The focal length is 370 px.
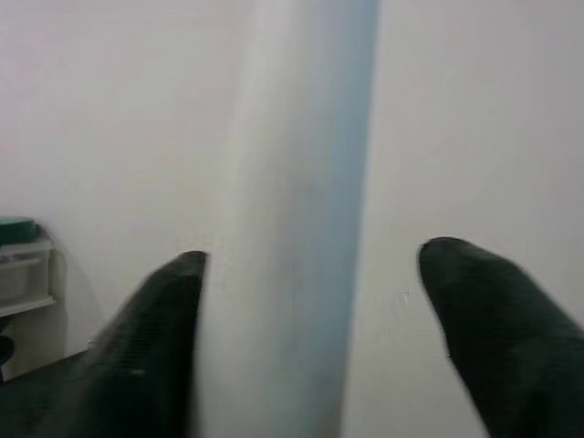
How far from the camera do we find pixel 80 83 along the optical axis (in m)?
0.82

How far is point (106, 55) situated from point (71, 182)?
0.30 metres

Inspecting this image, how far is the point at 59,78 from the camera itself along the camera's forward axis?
2.722 ft

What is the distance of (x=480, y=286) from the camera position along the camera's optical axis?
7.5cm

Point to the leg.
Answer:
(292, 229)

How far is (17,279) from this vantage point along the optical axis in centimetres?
88.0

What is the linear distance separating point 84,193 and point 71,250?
0.14 metres

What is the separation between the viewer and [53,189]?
33.95 inches

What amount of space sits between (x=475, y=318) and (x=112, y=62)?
920 millimetres

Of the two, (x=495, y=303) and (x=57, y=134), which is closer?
(x=495, y=303)

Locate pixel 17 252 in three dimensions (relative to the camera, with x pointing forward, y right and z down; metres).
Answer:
(0.860, -0.656, 0.077)

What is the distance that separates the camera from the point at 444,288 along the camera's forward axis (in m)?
0.08

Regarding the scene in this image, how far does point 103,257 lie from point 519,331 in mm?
898

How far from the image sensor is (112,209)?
81.1cm

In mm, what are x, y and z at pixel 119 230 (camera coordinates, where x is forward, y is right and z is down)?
(809, -389, 24)

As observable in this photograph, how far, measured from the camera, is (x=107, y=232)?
81.9 cm

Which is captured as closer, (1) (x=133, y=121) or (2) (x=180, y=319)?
(2) (x=180, y=319)

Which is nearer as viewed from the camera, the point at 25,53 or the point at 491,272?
the point at 491,272
